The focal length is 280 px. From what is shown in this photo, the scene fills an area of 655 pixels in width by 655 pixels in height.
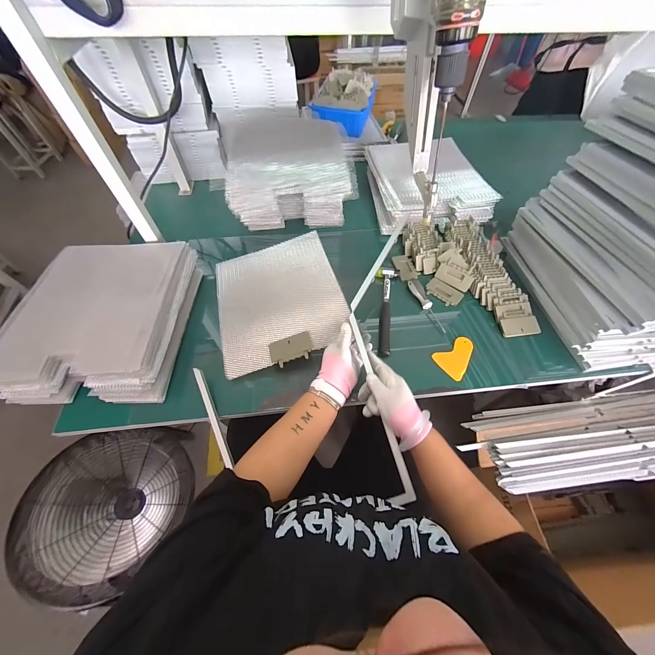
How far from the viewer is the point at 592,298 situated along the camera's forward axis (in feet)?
1.71

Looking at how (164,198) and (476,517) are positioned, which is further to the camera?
(164,198)

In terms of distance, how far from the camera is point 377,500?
1.163 feet

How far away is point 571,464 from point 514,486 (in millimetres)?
164

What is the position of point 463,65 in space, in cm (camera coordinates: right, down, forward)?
(12.3, -23.7, 24.9)

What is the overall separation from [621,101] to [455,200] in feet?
1.06

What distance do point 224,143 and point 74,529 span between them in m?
1.15

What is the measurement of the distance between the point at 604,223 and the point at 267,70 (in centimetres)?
89.4

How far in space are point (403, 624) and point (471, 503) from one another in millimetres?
349

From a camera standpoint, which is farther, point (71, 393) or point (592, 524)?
point (592, 524)

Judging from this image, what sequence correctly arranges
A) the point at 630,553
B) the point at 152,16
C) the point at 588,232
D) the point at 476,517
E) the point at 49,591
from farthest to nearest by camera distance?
the point at 630,553
the point at 49,591
the point at 588,232
the point at 152,16
the point at 476,517

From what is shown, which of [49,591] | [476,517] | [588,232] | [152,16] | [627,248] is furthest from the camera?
[49,591]

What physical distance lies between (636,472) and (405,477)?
601 millimetres

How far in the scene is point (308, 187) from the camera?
60.4 centimetres

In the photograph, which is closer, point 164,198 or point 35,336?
point 35,336

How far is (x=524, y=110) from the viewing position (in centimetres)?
131.1

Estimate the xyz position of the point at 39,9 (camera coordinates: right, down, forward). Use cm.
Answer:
(-39.5, -43.7, 37.8)

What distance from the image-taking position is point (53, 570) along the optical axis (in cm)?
67.0

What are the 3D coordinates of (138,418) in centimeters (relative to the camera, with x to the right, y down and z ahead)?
(-36.0, 17.4, 52.3)

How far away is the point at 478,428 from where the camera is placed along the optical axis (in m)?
0.69

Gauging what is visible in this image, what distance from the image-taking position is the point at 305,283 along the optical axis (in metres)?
0.63

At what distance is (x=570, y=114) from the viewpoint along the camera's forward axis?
1189 mm

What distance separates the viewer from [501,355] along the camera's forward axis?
783 mm
